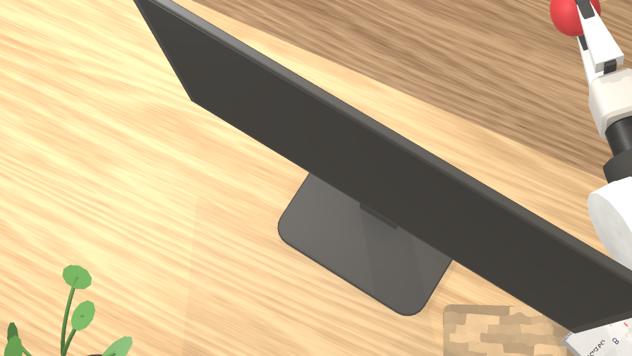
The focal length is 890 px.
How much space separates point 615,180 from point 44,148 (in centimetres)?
74.3

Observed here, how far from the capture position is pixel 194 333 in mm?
1146

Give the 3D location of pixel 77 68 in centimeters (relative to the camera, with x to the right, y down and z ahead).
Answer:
(-33.4, -15.2, 124.0)

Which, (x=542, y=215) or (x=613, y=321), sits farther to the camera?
(x=542, y=215)

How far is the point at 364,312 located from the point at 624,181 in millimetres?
360

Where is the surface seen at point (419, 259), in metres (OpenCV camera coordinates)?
(0.133, 0.105, 1.144)

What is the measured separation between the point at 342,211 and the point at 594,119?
0.338m

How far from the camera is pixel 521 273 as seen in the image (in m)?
0.910

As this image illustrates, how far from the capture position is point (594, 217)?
1.049 meters

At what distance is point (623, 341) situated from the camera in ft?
3.570

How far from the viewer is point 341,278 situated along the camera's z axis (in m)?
1.153

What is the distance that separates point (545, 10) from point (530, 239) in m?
1.347

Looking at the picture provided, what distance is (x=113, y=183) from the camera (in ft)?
3.932

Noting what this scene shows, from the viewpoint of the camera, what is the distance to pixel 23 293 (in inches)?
46.03

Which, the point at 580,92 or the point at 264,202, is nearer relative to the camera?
the point at 264,202

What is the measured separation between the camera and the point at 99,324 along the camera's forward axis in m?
1.155

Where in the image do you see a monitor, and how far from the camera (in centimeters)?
(386, 189), 92.9 centimeters

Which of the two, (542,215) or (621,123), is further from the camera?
(542,215)
